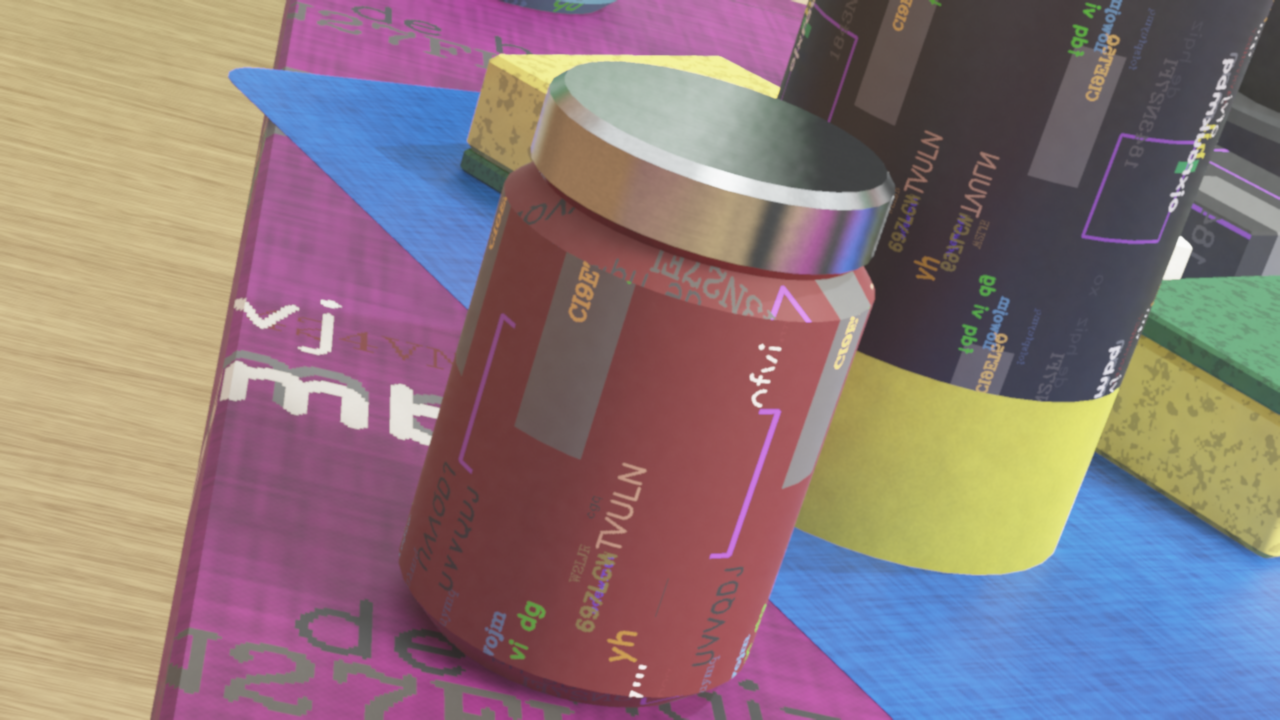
- estimated depth of the surface at (x=951, y=483): 48.7 cm
- estimated depth of the jar at (x=643, y=384): 37.7 cm
- estimated depth of the surface at (x=1274, y=58): 85.1 cm
- estimated depth of the surface at (x=604, y=235): 37.7 cm
